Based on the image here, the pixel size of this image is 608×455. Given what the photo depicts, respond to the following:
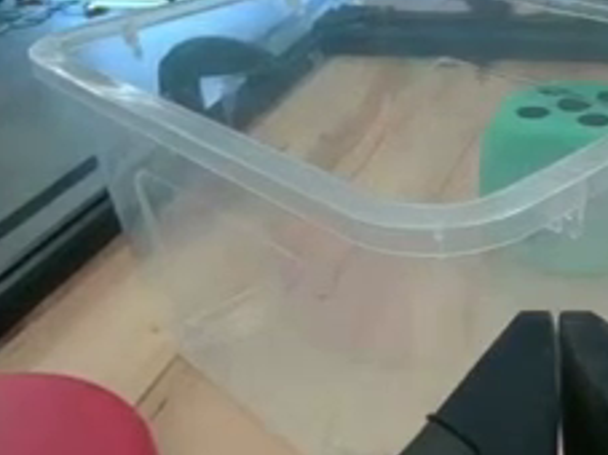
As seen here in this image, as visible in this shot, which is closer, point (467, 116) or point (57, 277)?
point (467, 116)

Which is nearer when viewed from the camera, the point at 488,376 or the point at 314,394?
the point at 488,376

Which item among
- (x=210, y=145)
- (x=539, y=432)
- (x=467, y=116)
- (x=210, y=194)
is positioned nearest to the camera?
(x=539, y=432)

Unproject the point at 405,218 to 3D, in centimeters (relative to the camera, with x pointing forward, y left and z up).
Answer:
(21.0, -2.5, 0.2)

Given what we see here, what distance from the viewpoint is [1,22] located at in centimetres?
431.8

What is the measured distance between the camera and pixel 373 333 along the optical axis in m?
0.26

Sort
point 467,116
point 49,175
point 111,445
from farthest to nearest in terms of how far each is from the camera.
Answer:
point 49,175
point 467,116
point 111,445

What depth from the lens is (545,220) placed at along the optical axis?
0.21m

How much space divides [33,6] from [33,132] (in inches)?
59.03

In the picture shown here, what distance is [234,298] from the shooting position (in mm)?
339

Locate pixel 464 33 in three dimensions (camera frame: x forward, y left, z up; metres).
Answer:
(0.402, -0.076, 0.092)

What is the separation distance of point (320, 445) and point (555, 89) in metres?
0.18

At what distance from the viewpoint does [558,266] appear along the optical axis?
245 mm

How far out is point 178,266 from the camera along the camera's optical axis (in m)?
0.36

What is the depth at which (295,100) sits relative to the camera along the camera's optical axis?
0.46 m

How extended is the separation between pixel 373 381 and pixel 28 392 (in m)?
0.16

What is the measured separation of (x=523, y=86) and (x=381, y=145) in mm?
108

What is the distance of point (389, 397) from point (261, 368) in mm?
86

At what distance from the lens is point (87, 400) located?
0.37m

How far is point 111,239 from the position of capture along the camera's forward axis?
1.746 ft

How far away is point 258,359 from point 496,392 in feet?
0.90

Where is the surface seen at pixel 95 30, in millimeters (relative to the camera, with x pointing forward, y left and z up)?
(385, 85, 83)

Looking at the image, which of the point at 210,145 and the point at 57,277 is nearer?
the point at 210,145
